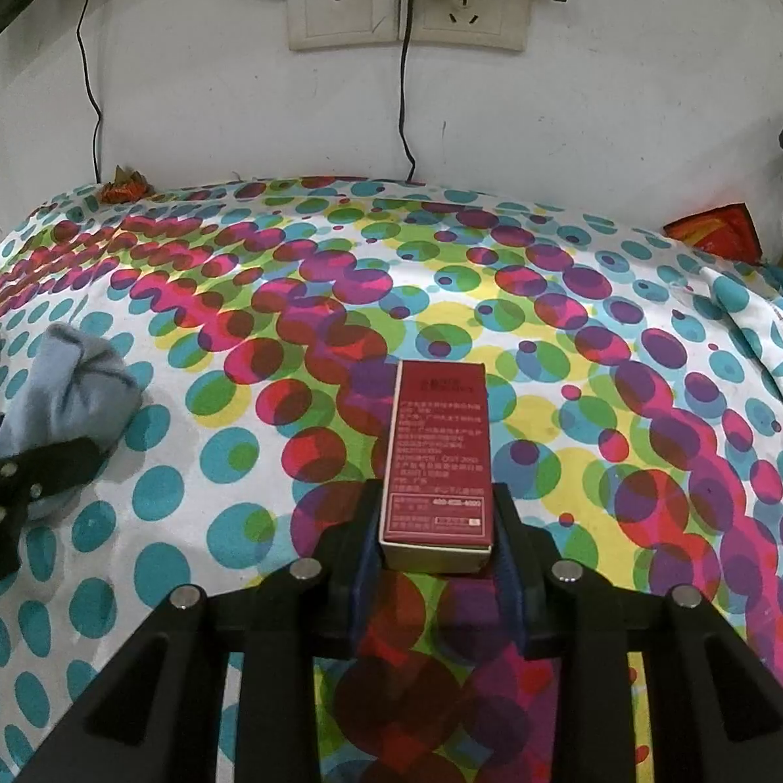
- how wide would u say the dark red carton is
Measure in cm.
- about 2.8 cm
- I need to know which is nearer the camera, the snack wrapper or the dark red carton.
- the dark red carton
